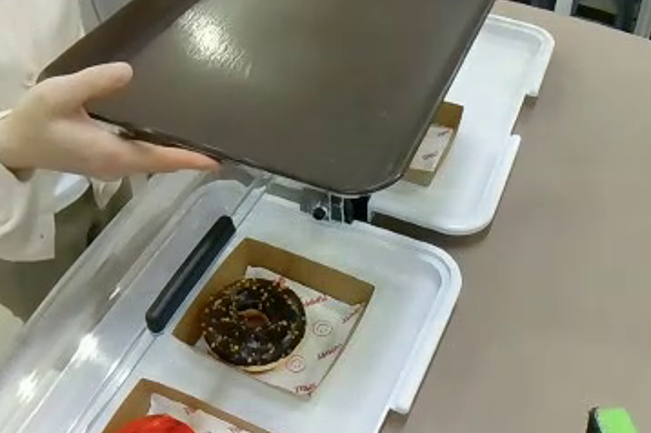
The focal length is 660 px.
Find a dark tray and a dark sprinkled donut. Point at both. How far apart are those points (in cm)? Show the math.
Dark tray: at (299, 53), depth: about 53.7 cm
Dark sprinkled donut: at (253, 322), depth: about 57.8 cm
Gap in the image plane: about 23.3 cm
Depth gap = 57.8 - 53.7 = 4.1 cm
Total distance = sqrt(gap in the image plane^2 + depth gap^2) = sqrt(23.3^2 + 4.1^2) = 23.7 cm
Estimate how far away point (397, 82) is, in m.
0.51
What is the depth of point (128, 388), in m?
0.56
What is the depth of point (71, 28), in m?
0.70
